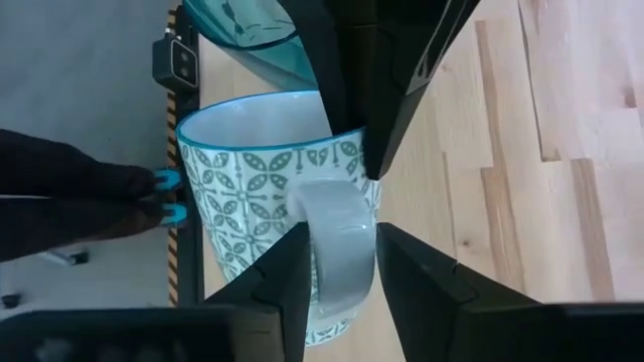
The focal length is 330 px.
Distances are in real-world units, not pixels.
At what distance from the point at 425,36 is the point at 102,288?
60.94 inches

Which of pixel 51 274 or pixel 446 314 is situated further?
pixel 51 274

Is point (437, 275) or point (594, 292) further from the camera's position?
point (594, 292)

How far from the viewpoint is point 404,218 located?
0.339 meters

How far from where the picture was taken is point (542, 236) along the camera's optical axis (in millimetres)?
312

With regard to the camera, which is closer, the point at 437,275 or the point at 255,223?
the point at 437,275

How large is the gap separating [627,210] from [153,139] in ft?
4.620

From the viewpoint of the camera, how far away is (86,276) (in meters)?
1.293

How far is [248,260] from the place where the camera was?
0.133 metres

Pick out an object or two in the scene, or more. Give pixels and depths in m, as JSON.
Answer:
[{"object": "mug", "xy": [277, 191], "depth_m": 0.116}]

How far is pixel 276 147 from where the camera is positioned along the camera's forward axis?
0.110 metres

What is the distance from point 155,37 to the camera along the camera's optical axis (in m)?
1.358

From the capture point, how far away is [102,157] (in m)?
1.353

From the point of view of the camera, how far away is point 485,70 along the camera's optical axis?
0.337m

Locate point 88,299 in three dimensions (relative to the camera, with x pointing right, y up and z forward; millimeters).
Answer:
(-922, -467, 1281)

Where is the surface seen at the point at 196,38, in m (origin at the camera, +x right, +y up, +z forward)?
(-0.155, 0.177, 0.405)

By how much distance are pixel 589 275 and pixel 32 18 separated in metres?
2.148

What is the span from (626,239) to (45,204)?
118.7 cm
